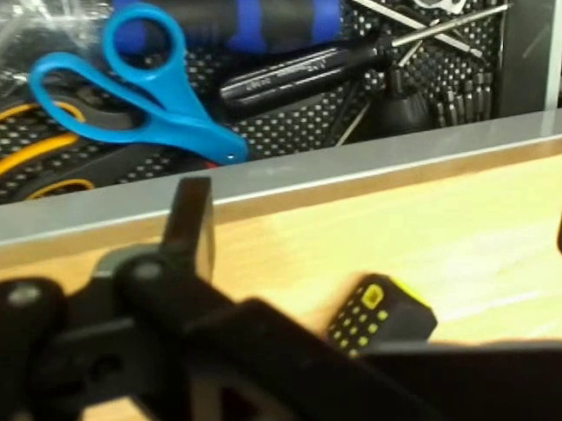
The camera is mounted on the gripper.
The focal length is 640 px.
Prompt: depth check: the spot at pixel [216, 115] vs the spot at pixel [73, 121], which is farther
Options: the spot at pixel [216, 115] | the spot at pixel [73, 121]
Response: the spot at pixel [216, 115]

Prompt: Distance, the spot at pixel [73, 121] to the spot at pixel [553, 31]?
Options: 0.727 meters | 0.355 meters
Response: 0.355 meters

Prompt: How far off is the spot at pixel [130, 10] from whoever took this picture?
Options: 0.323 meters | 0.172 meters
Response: 0.323 meters

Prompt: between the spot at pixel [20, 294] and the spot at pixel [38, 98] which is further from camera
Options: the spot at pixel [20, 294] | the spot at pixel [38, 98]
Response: the spot at pixel [38, 98]

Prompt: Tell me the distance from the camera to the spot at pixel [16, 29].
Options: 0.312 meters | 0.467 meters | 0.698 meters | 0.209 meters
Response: 0.312 meters

